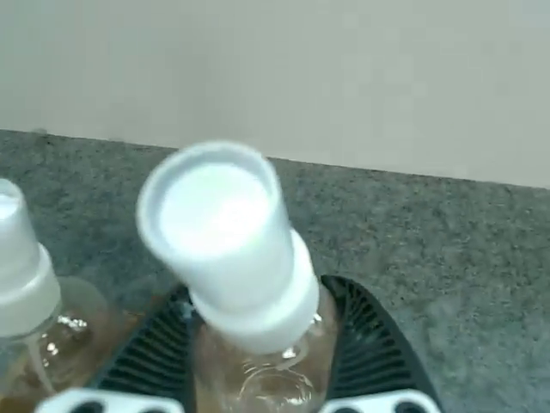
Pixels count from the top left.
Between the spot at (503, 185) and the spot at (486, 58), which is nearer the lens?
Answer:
The spot at (486, 58)
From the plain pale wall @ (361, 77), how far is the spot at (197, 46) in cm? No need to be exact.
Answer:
Approx. 11cm
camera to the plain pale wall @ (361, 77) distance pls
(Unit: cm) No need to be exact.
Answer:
Approx. 25cm
